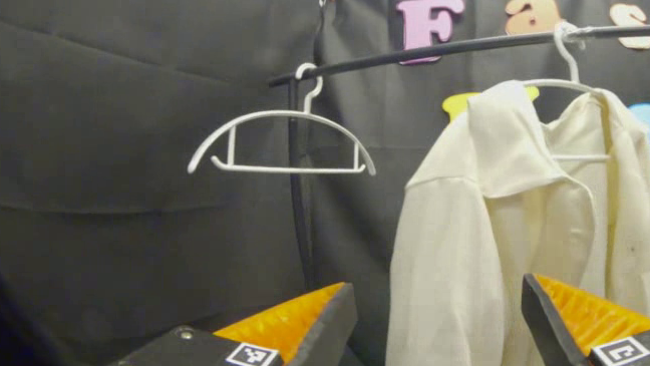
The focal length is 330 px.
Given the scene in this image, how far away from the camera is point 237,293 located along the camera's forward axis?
970 millimetres

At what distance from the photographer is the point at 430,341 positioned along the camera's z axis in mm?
244

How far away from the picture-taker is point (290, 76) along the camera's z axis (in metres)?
0.557

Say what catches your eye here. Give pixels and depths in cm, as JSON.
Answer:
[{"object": "cream shirt", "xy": [514, 241], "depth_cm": 27.1}, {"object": "black rail", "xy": [534, 40], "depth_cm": 31.4}]

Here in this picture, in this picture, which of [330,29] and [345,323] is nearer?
[345,323]

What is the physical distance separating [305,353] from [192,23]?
1.015 m

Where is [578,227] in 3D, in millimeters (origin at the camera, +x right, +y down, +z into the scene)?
(223, 59, 226)

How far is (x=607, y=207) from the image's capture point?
292 mm

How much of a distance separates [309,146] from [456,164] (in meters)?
0.999

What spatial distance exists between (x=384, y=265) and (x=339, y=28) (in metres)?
1.101

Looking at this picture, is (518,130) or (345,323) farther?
(518,130)

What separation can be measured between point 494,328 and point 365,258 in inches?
34.35

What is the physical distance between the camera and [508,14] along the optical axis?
89.2 centimetres

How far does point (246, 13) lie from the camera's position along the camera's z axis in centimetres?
98.3

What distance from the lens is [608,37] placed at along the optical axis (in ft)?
0.821

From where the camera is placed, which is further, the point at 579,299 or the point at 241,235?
the point at 241,235

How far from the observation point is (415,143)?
1.037 metres

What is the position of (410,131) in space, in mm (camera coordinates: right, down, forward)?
(292, -198, 1053)
